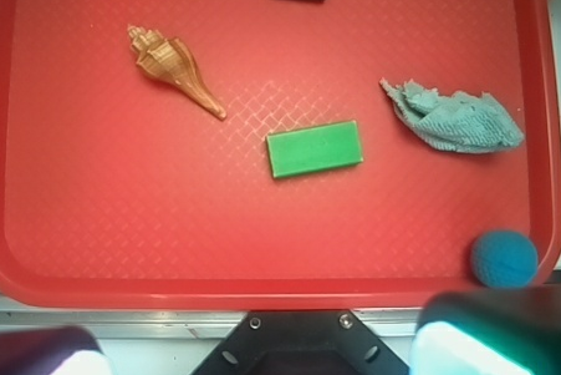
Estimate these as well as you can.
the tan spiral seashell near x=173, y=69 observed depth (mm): 274
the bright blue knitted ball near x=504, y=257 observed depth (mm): 254
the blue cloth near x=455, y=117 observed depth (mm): 267
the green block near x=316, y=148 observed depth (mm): 278
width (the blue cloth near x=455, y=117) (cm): 4
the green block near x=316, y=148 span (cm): 6
